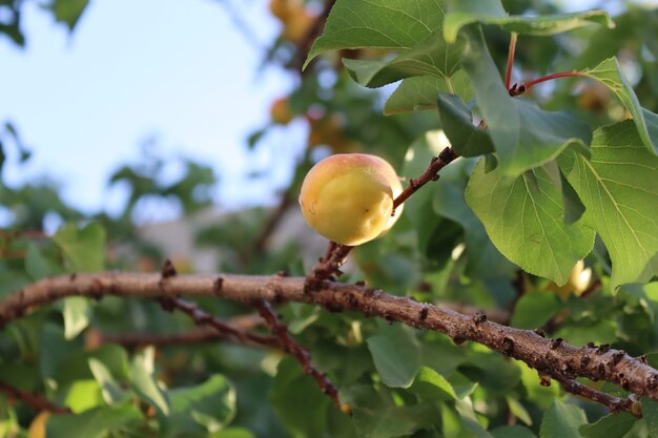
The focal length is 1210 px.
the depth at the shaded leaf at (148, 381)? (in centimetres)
67.4 cm

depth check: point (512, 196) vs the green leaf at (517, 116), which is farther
point (512, 196)

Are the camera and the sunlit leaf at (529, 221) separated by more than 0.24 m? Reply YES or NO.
YES

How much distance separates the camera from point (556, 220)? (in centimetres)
52.1 cm

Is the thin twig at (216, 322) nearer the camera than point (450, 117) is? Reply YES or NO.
NO

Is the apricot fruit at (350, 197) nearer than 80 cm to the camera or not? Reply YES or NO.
YES

